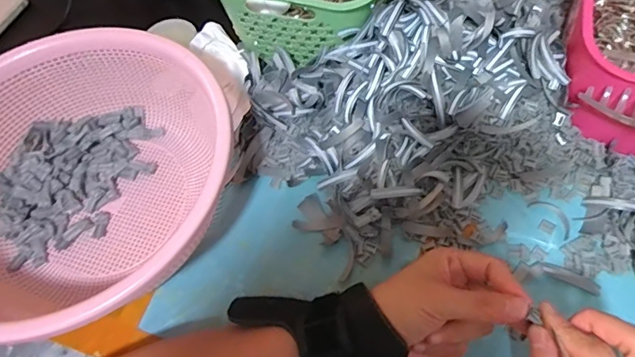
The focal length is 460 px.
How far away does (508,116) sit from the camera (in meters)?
0.443

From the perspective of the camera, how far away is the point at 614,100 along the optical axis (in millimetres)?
362

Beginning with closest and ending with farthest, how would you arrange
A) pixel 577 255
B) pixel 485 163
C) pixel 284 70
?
pixel 577 255
pixel 485 163
pixel 284 70

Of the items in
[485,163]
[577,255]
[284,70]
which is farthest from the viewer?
[284,70]

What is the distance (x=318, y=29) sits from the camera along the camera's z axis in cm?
45.6

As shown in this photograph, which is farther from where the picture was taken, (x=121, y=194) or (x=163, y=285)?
(x=121, y=194)

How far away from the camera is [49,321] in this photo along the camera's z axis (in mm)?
317

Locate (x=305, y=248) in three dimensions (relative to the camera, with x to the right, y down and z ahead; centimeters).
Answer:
(-1.0, 6.4, 43.3)

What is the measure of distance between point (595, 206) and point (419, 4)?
25.8 cm

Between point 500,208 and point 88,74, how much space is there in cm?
44.1

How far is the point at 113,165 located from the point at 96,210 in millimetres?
51

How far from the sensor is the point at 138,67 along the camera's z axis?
494 mm

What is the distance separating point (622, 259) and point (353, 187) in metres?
0.247

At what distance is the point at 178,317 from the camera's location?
414 millimetres

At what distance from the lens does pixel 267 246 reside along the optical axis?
43.6 cm

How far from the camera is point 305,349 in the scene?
1.065ft

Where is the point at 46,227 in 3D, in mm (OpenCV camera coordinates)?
(-259, 46, 459)

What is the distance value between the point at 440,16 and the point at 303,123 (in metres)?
0.176

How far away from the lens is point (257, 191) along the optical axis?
467 millimetres

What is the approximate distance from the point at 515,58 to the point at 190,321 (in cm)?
39.8

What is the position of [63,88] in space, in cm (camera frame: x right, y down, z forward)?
(-26.4, -9.5, 48.8)

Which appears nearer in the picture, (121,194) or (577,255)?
(577,255)
